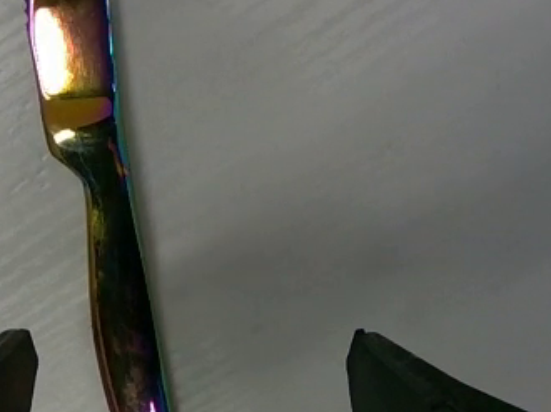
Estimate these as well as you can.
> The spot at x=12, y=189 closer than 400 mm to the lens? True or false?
True
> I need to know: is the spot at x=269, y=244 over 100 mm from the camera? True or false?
True
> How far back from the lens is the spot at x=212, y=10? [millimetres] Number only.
154
